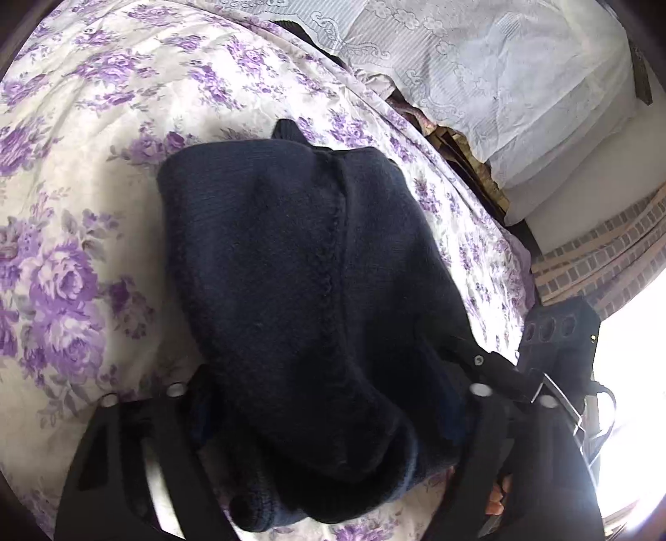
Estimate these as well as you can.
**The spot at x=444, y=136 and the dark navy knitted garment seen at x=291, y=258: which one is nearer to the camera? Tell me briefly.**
The dark navy knitted garment seen at x=291, y=258 is the nearer one.

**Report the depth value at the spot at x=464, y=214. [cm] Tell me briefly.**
Its depth is about 45.0 cm.

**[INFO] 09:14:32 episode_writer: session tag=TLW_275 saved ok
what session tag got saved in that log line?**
The session tag is TLW_275.

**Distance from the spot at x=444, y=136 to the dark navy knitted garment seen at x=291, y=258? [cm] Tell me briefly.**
My estimate is 63.9 cm.

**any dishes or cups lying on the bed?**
No, none visible.

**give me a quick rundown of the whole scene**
A dark navy knitted item is bunched up on a white bedsheet with purple flowers, with black gripper parts on both sides of it. Behind it there's a white patterned fabric, and a striped, checked fabric hangs near a bright area on the right.

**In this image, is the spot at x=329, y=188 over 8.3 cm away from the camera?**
yes

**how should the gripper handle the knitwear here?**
Pinch a thick fold gently and lift slowly so the knit doesn't stretch or drag the bedding along.

